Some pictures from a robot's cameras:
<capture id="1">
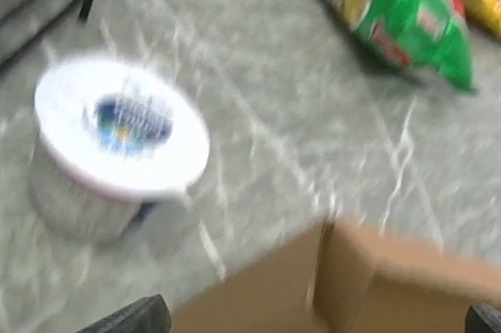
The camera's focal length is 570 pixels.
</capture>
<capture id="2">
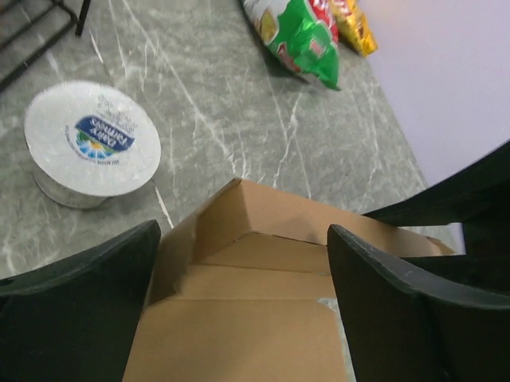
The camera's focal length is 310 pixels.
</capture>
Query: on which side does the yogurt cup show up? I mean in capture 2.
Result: Left
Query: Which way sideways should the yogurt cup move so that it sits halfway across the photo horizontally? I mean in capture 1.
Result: Right
